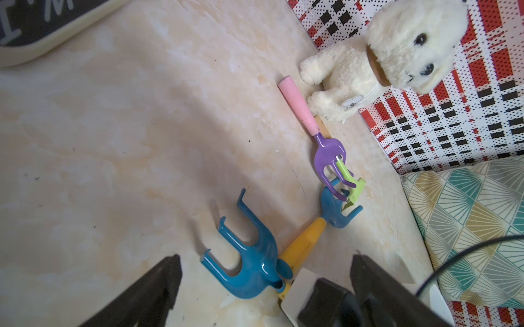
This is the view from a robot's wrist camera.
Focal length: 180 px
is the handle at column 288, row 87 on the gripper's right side Yes
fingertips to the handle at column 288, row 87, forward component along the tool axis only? Roughly 0.257 meters
